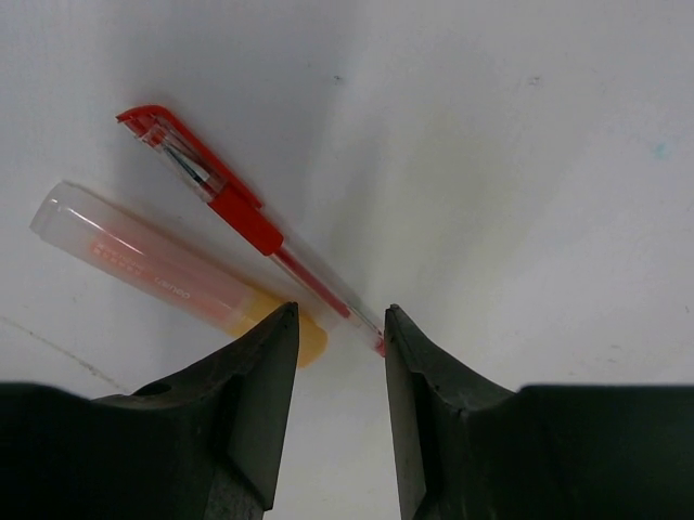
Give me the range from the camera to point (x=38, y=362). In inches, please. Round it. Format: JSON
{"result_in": 8}
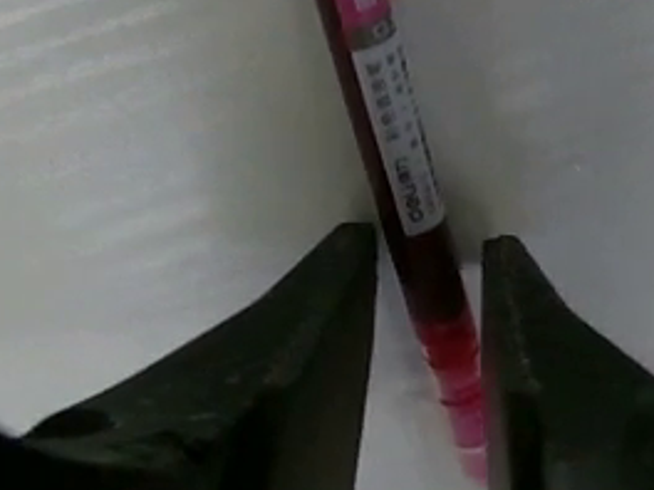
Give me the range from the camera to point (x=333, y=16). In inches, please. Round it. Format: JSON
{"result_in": 5}
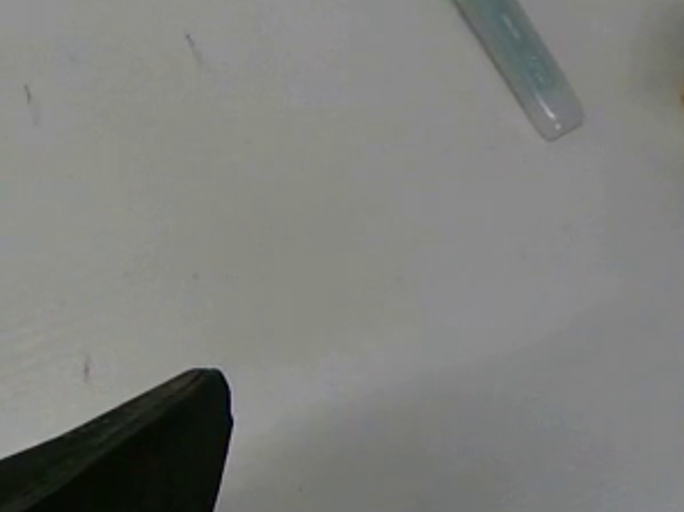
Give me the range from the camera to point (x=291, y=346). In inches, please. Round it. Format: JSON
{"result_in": 14}
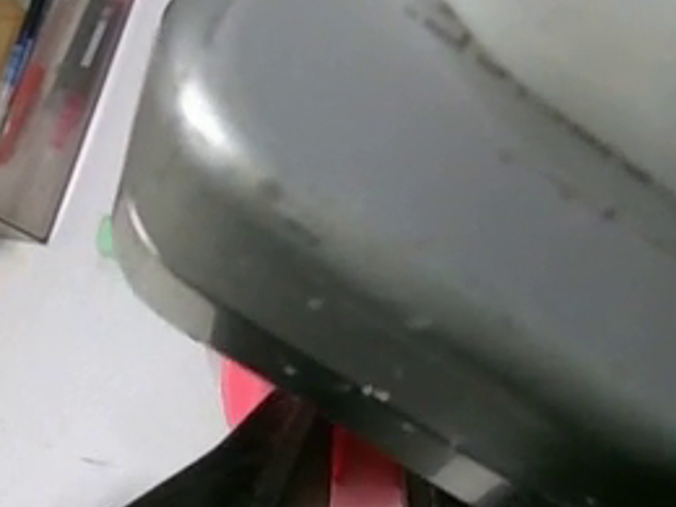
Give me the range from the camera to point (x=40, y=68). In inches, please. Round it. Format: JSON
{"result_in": 25}
